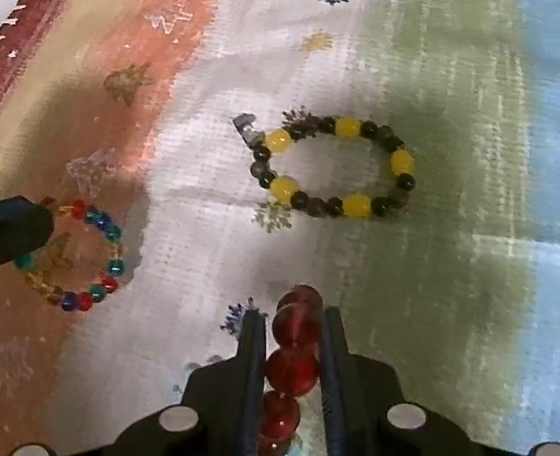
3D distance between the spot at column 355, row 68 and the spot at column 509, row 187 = 4.6 inches.
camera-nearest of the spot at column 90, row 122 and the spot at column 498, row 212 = The spot at column 498, row 212.
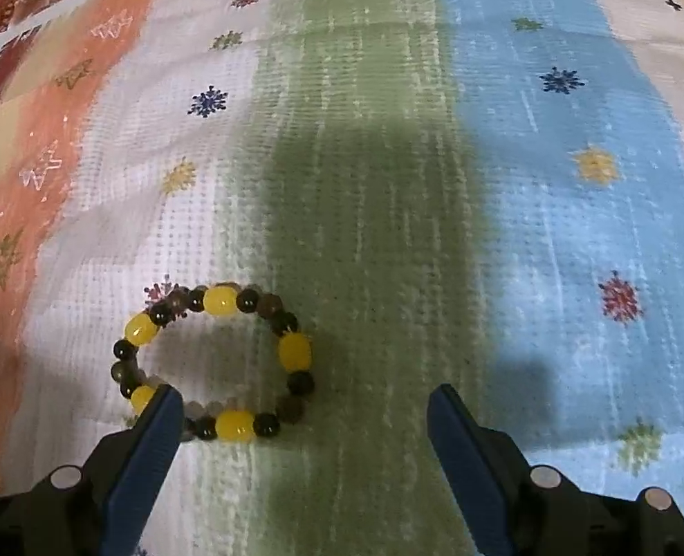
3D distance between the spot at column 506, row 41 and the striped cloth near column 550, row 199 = 4.2 inches.
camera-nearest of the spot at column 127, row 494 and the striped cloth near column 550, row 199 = The spot at column 127, row 494.
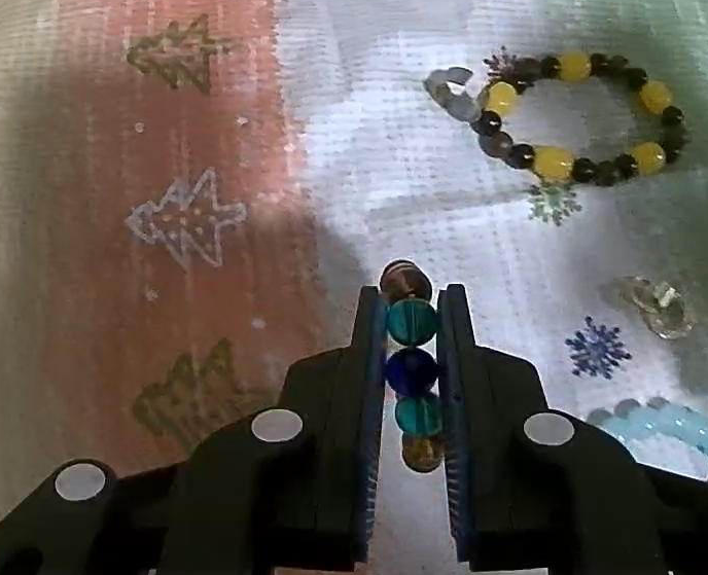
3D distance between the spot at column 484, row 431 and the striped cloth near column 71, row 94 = 8.3 inches.
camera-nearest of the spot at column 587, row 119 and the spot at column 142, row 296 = The spot at column 142, row 296.
